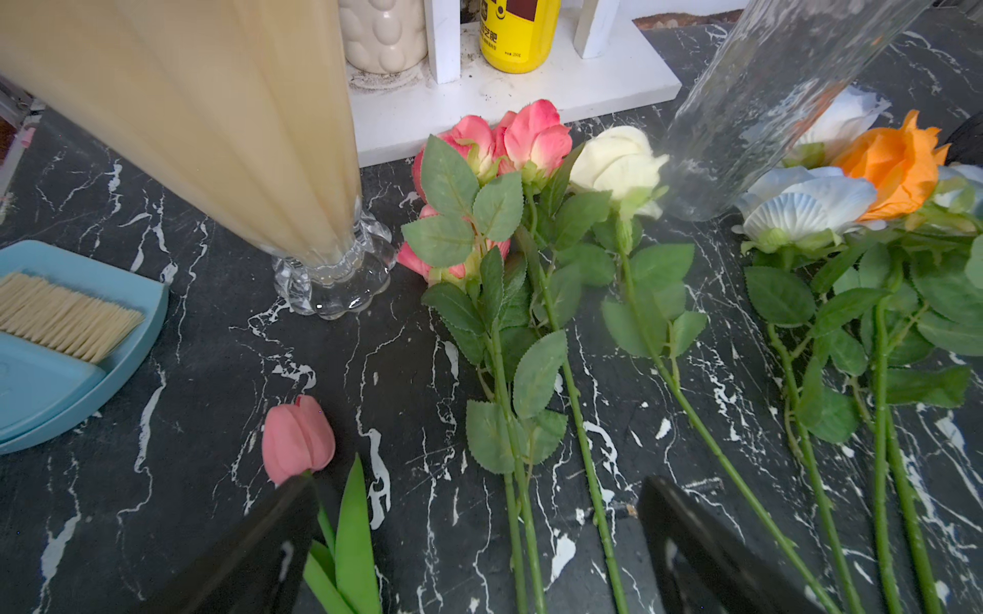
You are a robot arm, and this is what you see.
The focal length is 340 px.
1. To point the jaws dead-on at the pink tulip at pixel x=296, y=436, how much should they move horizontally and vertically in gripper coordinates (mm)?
left 102 millimetres, then down 62 millimetres
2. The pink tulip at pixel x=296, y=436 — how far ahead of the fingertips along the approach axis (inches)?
around 3.0 inches
